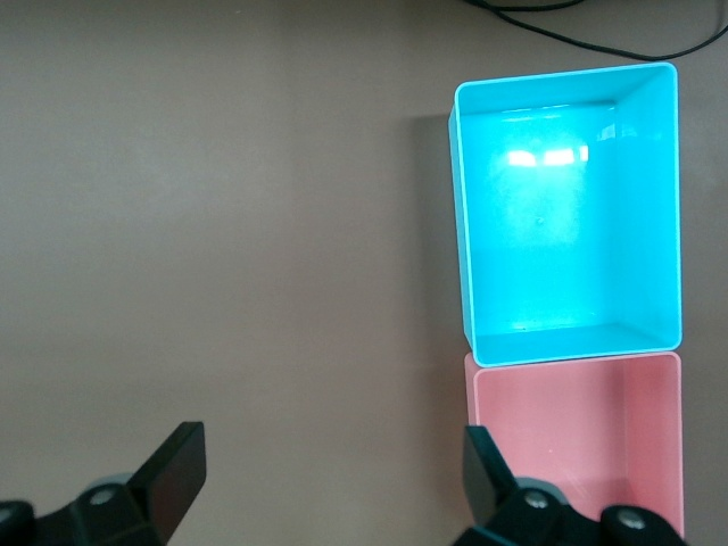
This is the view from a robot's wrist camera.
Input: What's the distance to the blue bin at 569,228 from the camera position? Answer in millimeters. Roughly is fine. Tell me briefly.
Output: It's about 594 millimetres away.
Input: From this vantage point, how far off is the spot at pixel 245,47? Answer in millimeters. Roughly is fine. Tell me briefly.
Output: About 572 millimetres from the camera.
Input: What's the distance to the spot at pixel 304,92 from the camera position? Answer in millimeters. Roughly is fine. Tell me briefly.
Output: Maybe 577 millimetres.
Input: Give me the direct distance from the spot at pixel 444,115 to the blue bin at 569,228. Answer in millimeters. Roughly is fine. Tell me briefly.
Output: Around 227 millimetres, point to point.
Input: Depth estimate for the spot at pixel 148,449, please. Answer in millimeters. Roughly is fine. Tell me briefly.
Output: Roughly 633 millimetres.
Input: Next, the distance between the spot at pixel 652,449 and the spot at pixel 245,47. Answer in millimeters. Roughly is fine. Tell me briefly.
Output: approx 750 millimetres
